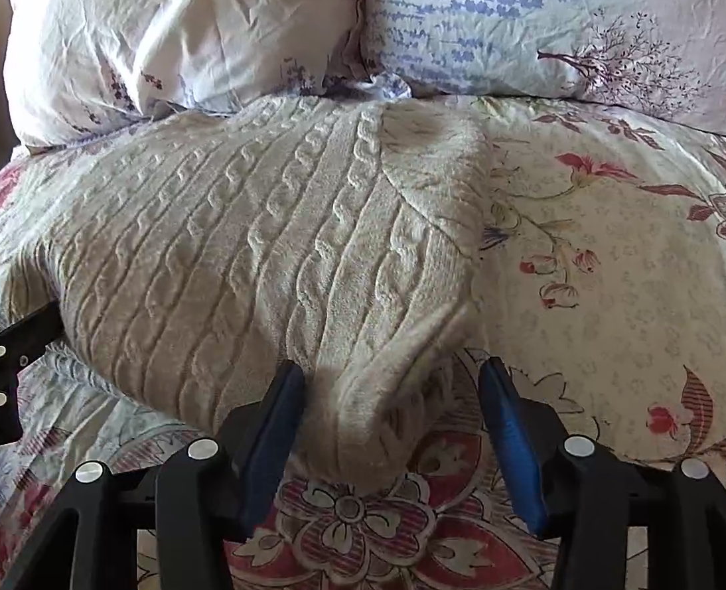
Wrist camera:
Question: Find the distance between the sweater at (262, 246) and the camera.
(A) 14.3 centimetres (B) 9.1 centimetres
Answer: (A) 14.3 centimetres

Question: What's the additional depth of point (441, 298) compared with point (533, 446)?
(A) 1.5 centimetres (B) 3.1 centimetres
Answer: (B) 3.1 centimetres

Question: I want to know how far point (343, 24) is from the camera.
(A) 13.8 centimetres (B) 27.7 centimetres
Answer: (B) 27.7 centimetres

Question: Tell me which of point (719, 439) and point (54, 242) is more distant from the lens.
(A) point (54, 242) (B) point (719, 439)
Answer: (A) point (54, 242)

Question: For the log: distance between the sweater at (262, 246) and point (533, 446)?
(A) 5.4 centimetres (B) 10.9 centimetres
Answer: (B) 10.9 centimetres

